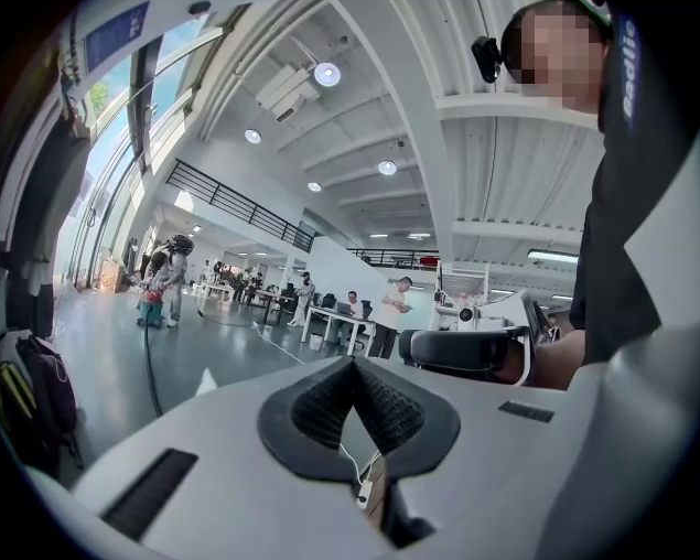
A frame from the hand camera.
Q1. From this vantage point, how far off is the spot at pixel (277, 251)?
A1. 668 cm

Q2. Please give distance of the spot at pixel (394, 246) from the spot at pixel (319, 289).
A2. 598 cm

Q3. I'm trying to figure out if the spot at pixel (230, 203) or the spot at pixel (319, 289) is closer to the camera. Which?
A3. The spot at pixel (230, 203)

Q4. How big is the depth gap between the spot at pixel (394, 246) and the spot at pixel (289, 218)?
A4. 352 cm

